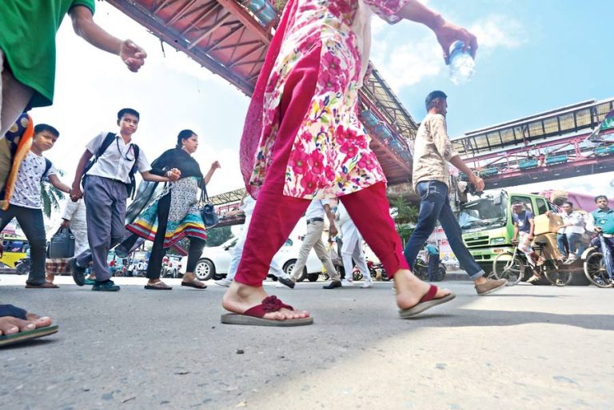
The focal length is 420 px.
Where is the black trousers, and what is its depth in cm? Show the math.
Location: (160, 243)
Endpoints: (159, 277), (163, 196)
Size in pixels = sqrt((163 - 159)^2 + (277 - 196)^2) = 81 px
Physical size: about 65.8 cm
Distance = focal length * physical size / size in pixels = 420 * 65.8 / 81 = 341.2 cm
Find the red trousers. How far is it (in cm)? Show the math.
Location: (293, 208)
Endpoints: (293, 69), (388, 275)
Size in pixels = sqrt((388 - 293)^2 + (275 - 69)^2) = 227 px
Physical size: about 92.1 cm
Distance = focal length * physical size / size in pixels = 420 * 92.1 / 227 = 170.4 cm
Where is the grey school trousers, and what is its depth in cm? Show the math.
Location: (103, 222)
Endpoints: (97, 279), (107, 178)
Size in pixels = sqrt((107 - 97)^2 + (279 - 178)^2) = 101 px
Physical size: about 75.3 cm
Distance = focal length * physical size / size in pixels = 420 * 75.3 / 101 = 313.1 cm
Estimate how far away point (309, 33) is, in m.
1.77
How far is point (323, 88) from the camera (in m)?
1.71
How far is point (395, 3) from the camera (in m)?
1.73
